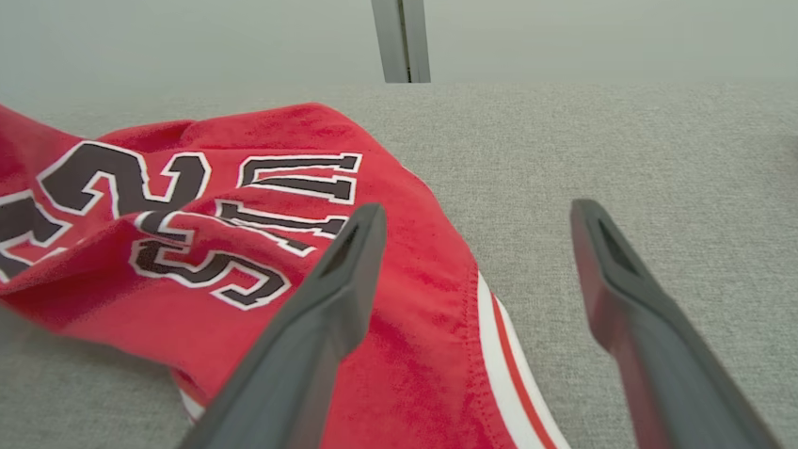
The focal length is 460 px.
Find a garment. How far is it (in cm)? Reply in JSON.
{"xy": [142, 234], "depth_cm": 18.4}
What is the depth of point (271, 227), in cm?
19.3
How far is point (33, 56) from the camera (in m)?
0.787
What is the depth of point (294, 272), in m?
0.174
